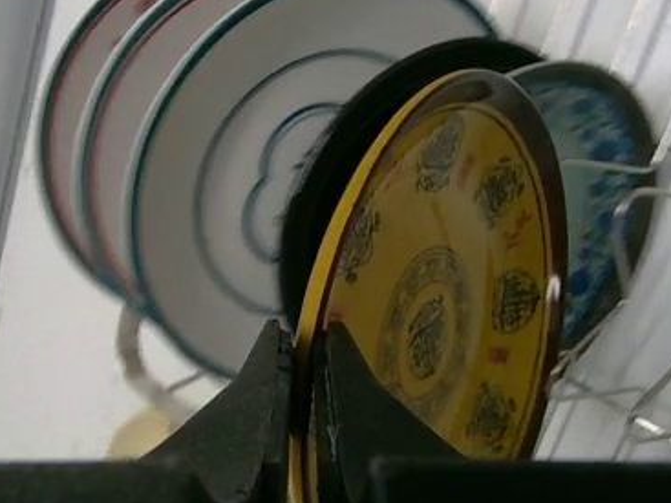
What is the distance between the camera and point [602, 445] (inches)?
The depth is 13 in.

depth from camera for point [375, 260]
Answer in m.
0.17 m.

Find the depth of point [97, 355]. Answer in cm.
Depth: 56 cm.

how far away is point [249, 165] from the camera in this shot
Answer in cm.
Depth: 27 cm.

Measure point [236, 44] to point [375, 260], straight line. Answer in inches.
Straight line: 4 in.

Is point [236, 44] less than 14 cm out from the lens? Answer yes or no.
no

